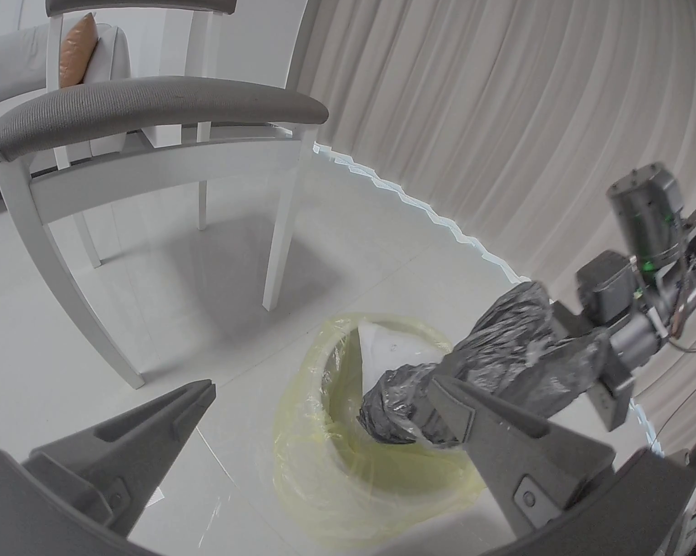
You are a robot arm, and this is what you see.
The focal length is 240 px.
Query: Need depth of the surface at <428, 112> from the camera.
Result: That's 1.202 metres.
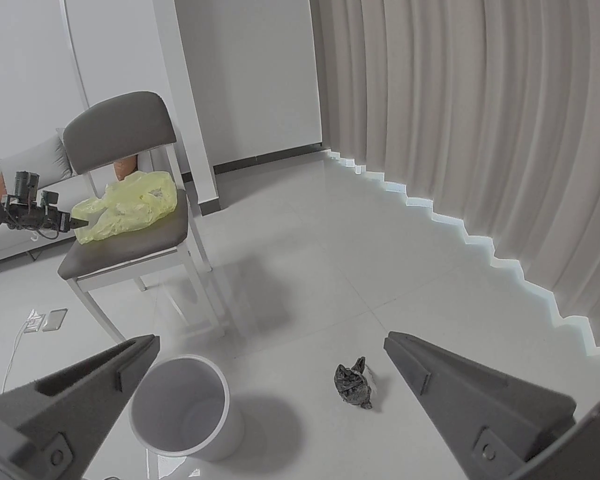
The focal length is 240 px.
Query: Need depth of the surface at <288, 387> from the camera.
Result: That's 0.654 metres.
